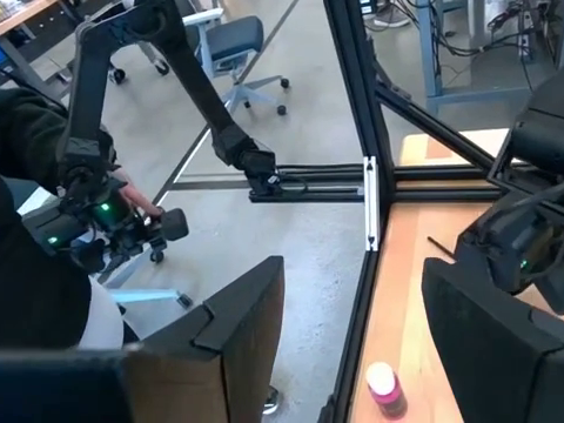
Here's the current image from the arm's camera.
Prompt: How much space is there between your fingertips and the red paint bottle at (384, 387)?
A) 731 mm B) 488 mm C) 1096 mm D) 325 mm
Response: D

